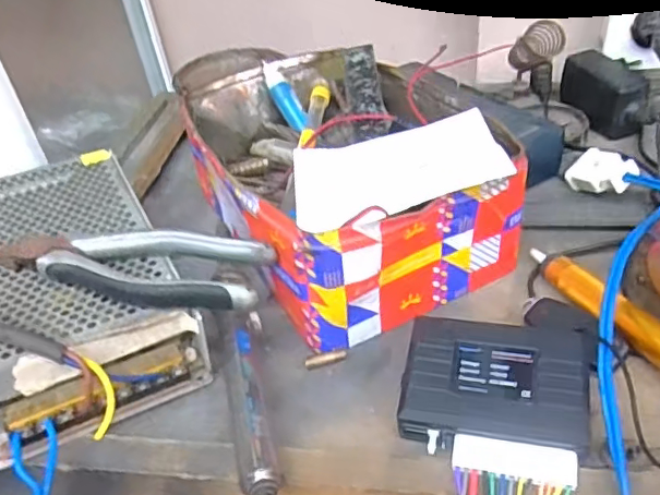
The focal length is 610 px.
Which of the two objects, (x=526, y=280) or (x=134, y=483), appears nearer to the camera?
(x=134, y=483)

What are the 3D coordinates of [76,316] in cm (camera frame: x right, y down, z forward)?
(-12.9, 3.5, 31.3)

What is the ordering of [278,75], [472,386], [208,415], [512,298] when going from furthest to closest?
[278,75] > [512,298] > [208,415] > [472,386]

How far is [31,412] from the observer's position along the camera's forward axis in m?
0.30

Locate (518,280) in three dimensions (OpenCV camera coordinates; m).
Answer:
(0.119, 0.021, 0.380)

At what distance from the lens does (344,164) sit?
37.0 cm

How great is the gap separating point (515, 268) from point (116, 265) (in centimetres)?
24.3

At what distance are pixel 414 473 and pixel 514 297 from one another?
5.50 inches

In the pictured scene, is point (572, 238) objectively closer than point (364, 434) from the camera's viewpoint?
No

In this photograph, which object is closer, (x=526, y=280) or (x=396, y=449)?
(x=396, y=449)

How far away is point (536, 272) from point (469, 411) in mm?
132

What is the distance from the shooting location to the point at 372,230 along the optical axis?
304 mm

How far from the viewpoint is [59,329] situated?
0.30 meters

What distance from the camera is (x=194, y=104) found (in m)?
0.45

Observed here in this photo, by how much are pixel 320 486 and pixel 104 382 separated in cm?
11.2

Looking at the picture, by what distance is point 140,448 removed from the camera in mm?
303

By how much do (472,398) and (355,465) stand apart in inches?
2.50

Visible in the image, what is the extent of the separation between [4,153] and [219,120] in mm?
175

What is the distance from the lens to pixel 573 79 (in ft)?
1.70

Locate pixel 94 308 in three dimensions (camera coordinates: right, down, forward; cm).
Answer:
(-12.1, 3.1, 31.5)

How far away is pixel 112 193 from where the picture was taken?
0.40 meters

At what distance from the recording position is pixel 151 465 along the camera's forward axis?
295mm

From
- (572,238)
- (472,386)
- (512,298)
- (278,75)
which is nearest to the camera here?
(472,386)
